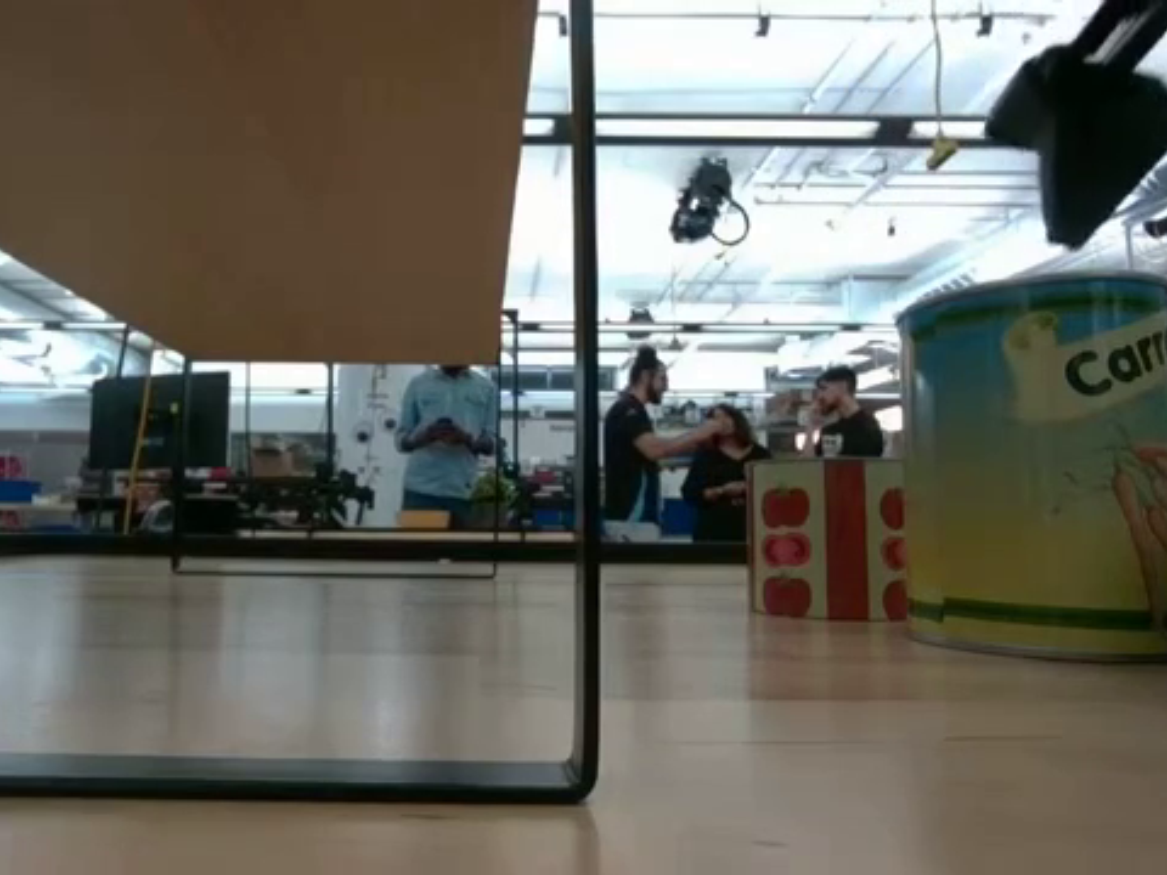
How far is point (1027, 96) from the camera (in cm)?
30.8
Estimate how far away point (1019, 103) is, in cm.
31.3
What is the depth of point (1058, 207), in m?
0.28
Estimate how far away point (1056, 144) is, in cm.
29.2
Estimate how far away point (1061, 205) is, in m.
0.28
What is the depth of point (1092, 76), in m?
0.30
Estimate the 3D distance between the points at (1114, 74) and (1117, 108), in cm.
1.5
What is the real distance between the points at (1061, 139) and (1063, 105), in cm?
1.7
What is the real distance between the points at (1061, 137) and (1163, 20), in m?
0.04
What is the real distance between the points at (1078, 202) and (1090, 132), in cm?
3.4
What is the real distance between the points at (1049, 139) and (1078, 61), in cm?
3.8
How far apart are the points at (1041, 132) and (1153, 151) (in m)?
0.04
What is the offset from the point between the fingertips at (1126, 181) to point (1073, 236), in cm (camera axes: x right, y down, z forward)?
0.8, 0.9, 3.3
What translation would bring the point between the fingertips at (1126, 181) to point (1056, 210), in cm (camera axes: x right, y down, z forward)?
0.5, -0.1, 3.7
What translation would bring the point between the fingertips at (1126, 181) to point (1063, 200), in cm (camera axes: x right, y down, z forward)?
0.8, -0.5, 3.7
